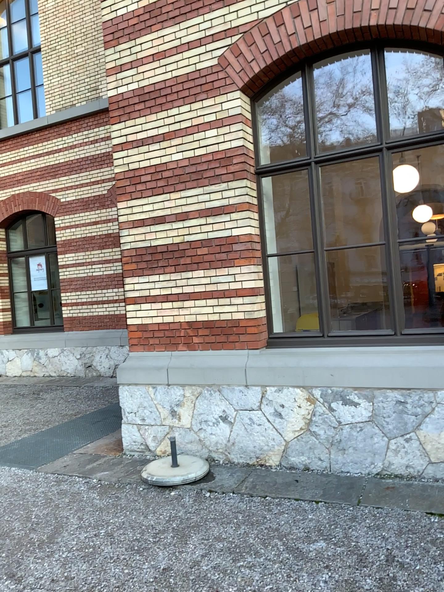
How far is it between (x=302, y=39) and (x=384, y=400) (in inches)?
121

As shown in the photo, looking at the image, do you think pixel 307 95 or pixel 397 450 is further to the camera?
pixel 307 95

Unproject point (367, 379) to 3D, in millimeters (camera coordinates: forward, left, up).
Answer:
(3959, -1188, -726)

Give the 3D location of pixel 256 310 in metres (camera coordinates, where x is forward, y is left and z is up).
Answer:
(4.53, -0.33, -0.19)

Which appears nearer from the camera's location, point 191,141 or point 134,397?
point 191,141

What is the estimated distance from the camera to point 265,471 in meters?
4.13

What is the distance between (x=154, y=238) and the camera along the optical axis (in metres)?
4.88

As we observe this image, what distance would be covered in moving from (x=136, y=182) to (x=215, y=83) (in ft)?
4.07

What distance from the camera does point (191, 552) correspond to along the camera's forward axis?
297 cm

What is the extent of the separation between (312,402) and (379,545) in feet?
4.56

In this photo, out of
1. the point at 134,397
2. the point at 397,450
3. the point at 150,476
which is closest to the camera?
the point at 397,450

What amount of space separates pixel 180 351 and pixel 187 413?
0.60 metres

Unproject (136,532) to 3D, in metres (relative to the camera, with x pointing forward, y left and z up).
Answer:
(3.30, 0.57, -1.63)

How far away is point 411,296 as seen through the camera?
4184 millimetres

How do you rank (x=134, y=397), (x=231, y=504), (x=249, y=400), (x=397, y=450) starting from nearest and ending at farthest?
(x=231, y=504) < (x=397, y=450) < (x=249, y=400) < (x=134, y=397)

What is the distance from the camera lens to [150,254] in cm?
492

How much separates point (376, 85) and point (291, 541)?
141 inches

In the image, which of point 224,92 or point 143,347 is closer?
point 224,92

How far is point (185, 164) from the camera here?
4.69 m

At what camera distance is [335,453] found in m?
4.06

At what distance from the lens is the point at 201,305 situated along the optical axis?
4.69 m

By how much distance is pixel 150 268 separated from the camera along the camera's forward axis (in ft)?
16.1

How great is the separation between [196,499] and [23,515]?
131cm
